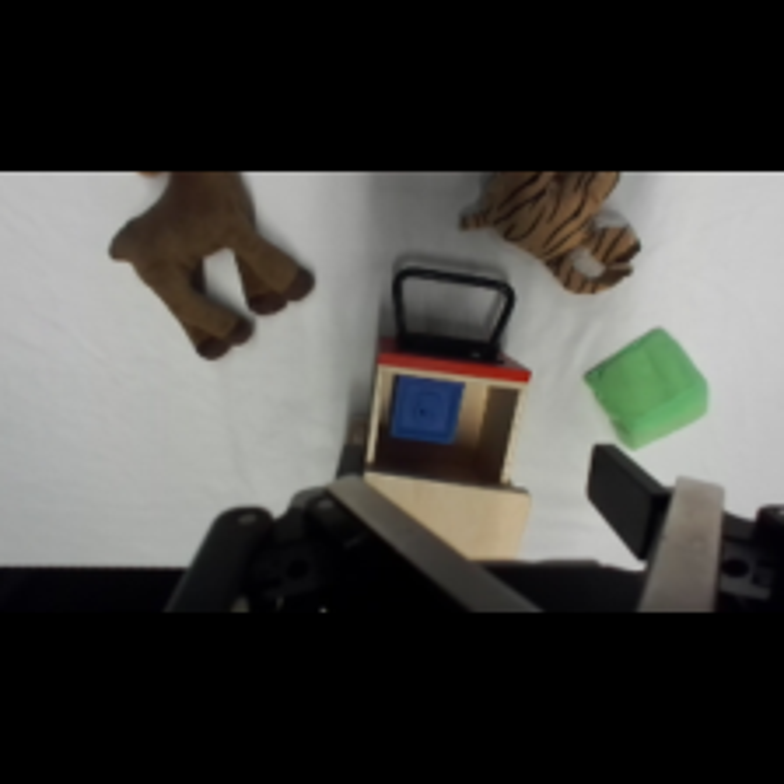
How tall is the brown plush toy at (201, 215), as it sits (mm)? 47 mm
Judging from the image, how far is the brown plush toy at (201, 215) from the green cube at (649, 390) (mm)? 403 mm
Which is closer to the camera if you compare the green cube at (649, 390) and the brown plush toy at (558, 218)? the brown plush toy
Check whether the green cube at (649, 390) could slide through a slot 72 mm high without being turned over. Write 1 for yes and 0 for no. 1
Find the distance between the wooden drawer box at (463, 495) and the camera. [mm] 337 mm
